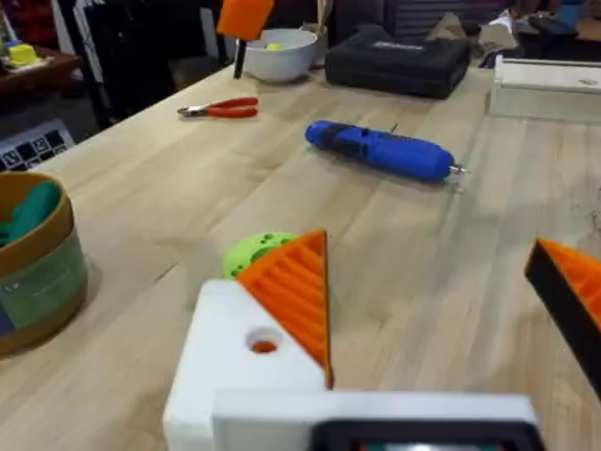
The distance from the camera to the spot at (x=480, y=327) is 36.4 cm.
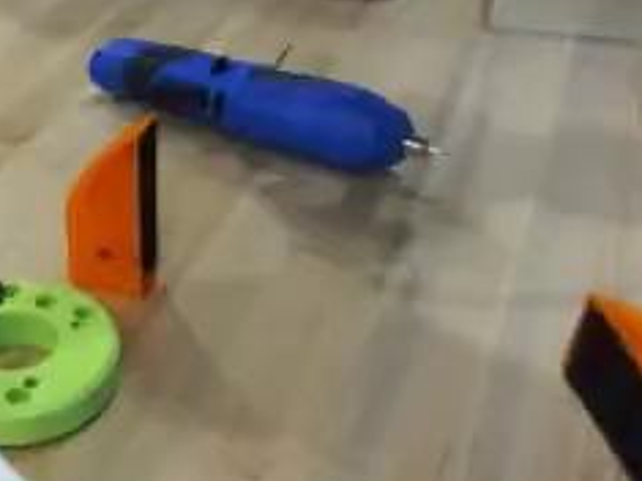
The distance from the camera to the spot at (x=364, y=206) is 54.7 cm.
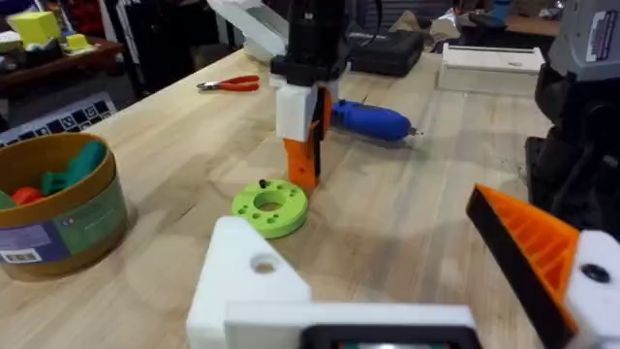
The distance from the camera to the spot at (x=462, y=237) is 38.9 cm.
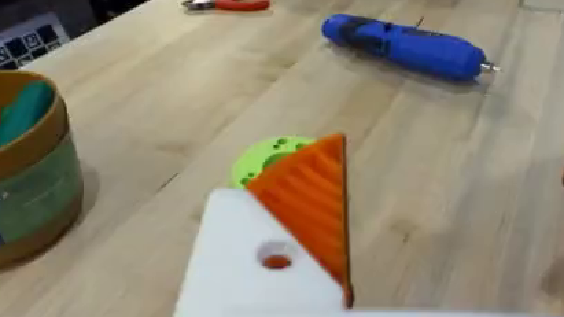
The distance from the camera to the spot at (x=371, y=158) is 44.7 cm.
